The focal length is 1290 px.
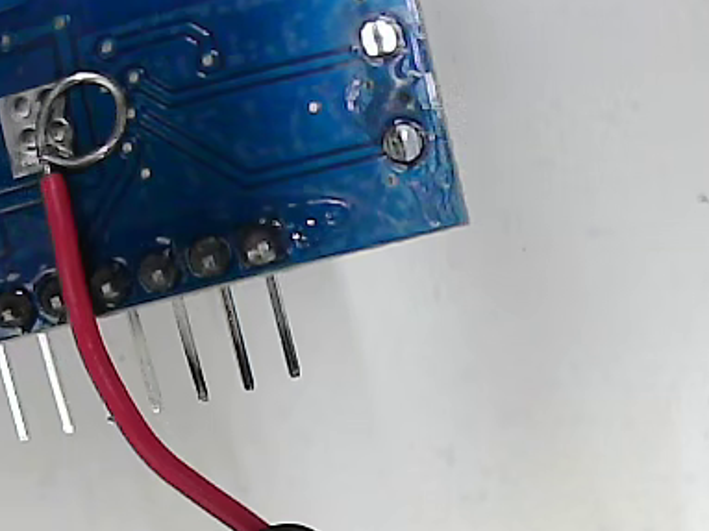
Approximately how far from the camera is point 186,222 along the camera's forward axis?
0.425 feet

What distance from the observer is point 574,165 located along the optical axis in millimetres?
210

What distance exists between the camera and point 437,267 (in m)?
0.211

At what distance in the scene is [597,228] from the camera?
21.2cm

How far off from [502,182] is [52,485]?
9.2 centimetres

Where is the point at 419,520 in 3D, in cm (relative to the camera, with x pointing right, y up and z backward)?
(1.1, -4.4, -21.6)

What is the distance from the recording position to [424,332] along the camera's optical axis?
21.2 centimetres

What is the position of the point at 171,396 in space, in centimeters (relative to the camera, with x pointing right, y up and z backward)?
(-3.1, -2.2, -21.1)

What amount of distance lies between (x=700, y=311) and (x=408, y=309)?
51mm

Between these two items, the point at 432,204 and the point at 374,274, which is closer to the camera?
the point at 432,204

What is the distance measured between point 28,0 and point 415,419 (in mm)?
113

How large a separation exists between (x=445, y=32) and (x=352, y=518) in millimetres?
83

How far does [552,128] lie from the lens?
20.9 cm

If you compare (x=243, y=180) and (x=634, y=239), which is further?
(x=634, y=239)

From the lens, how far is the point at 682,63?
20.9 centimetres

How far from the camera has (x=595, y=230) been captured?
0.212 metres

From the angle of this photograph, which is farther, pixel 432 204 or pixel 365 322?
pixel 365 322

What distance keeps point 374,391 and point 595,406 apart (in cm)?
3.8

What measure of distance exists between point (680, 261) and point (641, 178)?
0.016 metres

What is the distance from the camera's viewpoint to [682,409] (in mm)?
216

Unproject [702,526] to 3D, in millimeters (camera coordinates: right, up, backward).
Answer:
(62, -47, -219)
